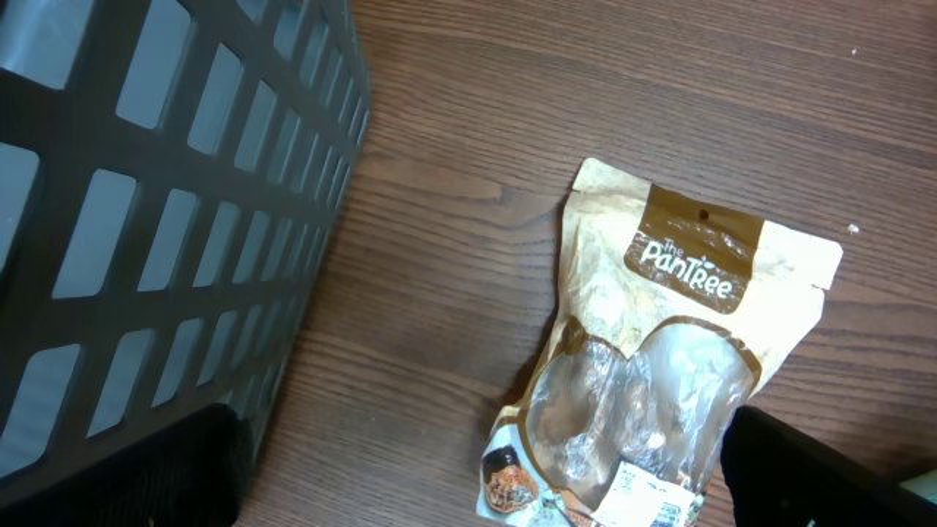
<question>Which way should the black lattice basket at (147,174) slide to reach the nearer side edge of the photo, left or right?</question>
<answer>left</answer>
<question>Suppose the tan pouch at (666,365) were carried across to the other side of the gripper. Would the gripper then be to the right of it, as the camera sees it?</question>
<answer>yes</answer>
